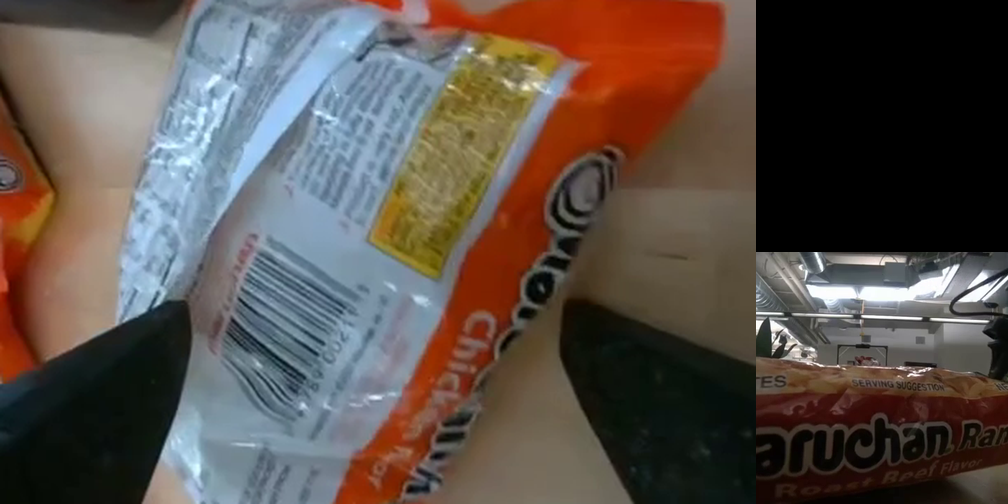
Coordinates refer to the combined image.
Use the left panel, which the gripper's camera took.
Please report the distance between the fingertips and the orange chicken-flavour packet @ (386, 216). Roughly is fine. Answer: 3 cm, roughly.
